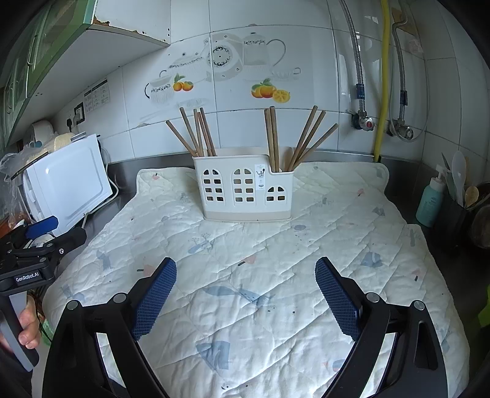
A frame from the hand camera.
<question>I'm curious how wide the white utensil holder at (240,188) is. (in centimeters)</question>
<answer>18.8 cm.</answer>
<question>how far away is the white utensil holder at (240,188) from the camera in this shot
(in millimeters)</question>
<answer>363 mm.</answer>
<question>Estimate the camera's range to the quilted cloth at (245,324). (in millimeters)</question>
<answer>205 mm.</answer>
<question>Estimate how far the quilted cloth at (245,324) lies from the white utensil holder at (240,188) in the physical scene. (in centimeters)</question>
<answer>24.2 cm.</answer>
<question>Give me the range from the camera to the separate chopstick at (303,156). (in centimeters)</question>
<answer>31.5 cm.</answer>
